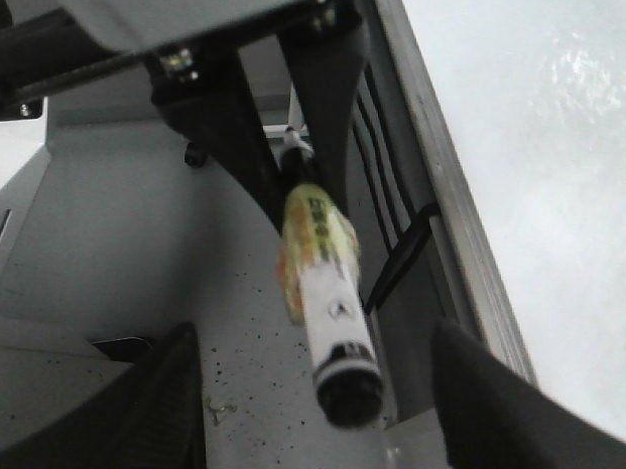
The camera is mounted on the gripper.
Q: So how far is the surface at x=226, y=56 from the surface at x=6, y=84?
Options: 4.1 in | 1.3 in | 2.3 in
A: 2.3 in
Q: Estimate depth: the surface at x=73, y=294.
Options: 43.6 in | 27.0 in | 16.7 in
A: 43.6 in
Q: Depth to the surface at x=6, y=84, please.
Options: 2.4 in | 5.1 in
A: 5.1 in
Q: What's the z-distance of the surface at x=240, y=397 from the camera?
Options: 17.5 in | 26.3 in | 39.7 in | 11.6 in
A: 39.7 in
